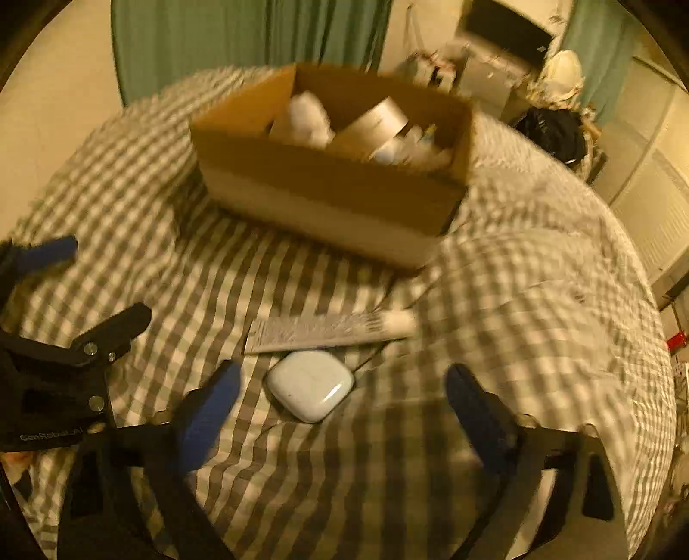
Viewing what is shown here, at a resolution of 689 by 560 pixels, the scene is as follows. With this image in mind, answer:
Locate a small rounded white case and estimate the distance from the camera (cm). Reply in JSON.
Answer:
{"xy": [311, 384], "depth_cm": 15.7}

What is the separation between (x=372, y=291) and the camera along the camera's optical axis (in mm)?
213

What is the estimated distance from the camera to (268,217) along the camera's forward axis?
21.4 cm

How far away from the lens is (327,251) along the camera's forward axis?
224 millimetres

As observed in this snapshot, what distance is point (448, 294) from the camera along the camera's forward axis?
181 millimetres

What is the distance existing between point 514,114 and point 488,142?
181.5 centimetres

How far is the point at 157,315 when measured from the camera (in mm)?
170

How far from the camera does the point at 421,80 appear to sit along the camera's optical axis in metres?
1.273

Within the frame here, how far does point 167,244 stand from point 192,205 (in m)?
0.060

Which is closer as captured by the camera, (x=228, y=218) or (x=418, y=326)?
(x=418, y=326)

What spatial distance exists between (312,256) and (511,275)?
0.161m

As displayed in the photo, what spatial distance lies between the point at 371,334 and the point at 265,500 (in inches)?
4.93

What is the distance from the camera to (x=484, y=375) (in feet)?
0.370

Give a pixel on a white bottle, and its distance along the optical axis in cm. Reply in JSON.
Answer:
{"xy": [307, 116], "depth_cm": 22.2}

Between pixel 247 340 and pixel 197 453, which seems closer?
pixel 197 453

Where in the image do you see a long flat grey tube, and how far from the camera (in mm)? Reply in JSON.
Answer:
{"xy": [327, 331], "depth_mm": 180}

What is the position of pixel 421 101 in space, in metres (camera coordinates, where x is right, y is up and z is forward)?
(0.086, 0.208, 0.231)

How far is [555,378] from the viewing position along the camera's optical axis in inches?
3.77

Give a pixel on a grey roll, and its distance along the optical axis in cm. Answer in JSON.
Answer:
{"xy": [379, 119], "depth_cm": 18.5}

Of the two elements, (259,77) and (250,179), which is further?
(259,77)

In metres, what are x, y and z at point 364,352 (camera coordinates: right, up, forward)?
(0.014, -0.044, 0.183)
